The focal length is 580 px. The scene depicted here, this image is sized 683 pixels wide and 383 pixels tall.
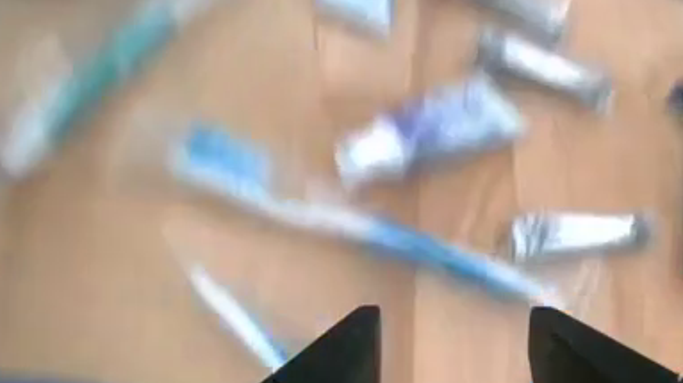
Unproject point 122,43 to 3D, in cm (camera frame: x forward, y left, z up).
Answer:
(23.3, 8.2, 5.5)

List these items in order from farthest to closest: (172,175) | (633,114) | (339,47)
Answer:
(633,114) > (339,47) > (172,175)

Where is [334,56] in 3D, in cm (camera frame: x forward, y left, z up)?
(25.9, 0.2, 5.9)

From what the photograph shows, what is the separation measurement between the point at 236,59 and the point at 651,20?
0.26m

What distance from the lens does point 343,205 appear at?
0.22 meters

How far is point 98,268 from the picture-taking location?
0.19 meters

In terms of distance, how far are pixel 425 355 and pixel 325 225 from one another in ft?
0.20

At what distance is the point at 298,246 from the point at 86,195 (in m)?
0.07

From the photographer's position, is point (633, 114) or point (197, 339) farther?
point (633, 114)

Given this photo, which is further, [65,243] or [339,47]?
[339,47]

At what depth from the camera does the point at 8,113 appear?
20.5cm

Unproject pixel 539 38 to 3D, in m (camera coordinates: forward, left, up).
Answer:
(0.304, -0.106, 0.082)

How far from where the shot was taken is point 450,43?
283mm

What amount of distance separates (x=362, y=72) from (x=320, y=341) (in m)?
0.19

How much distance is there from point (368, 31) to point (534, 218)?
0.12 metres

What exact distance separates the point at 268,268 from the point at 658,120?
0.750 feet

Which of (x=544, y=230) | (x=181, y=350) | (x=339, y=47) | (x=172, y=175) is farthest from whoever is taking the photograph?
(x=339, y=47)

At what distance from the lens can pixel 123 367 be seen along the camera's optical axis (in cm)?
17.7

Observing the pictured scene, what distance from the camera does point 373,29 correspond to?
27.4 cm

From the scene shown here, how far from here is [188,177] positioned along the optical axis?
0.699 ft

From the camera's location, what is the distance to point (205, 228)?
0.20 m

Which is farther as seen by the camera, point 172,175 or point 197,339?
point 172,175

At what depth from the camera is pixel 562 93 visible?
28.8 centimetres
